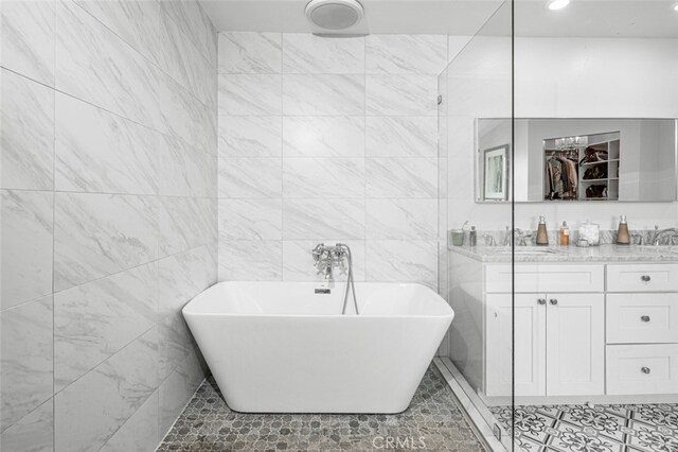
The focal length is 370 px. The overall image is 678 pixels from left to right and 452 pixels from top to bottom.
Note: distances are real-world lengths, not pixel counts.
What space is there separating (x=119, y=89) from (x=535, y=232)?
8.51 feet

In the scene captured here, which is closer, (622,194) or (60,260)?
(60,260)

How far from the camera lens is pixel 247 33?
2.74 meters

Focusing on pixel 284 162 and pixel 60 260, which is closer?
pixel 60 260

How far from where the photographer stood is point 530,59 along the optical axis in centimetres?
252

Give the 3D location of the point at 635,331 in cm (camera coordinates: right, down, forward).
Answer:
(164, 59, 206)

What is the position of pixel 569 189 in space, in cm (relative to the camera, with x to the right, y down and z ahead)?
(156, -25, 251)

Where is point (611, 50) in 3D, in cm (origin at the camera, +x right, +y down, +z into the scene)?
(172, -111, 234)

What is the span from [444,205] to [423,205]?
0.17 meters

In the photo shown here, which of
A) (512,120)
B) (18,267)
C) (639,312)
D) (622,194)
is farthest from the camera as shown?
(622,194)

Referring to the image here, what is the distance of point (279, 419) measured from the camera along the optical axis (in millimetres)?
2027

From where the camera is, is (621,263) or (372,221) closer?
(621,263)

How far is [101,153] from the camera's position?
1.40m

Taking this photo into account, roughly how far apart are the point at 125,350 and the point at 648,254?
8.72ft

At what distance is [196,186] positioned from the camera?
7.67ft

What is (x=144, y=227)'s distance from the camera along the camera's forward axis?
5.63 ft

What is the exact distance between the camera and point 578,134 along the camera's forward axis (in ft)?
8.14

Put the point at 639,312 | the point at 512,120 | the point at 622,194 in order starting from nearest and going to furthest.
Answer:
the point at 512,120 < the point at 639,312 < the point at 622,194

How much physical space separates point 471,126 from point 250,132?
1557 mm

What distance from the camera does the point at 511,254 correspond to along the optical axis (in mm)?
1714

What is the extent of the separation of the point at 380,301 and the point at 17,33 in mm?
2270

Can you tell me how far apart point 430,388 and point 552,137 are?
6.03 feet

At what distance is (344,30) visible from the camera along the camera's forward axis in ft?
8.83
